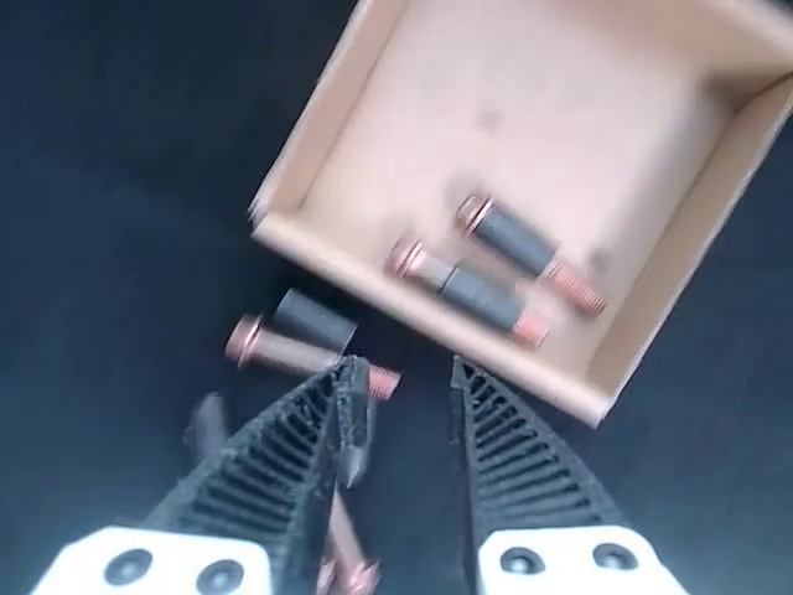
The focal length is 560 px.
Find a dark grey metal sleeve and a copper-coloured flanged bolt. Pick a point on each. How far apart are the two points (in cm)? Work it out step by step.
Dark grey metal sleeve: pixel (472, 291), depth ≈ 24.3 cm
Copper-coloured flanged bolt: pixel (483, 220), depth ≈ 24.6 cm
Gap across the image ≈ 3.2 cm
Depth gap = 24.6 - 24.3 = 0.3 cm
Straight-line distance = √(gap across the image² + depth gap²) = √(3.2² + 0.3²) = 3.2 cm
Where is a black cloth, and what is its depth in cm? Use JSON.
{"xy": [150, 112], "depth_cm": 27.4}
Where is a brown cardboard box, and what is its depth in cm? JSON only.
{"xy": [621, 120], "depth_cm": 25.4}
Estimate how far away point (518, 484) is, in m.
0.091
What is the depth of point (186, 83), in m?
0.273
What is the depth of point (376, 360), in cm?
26.6
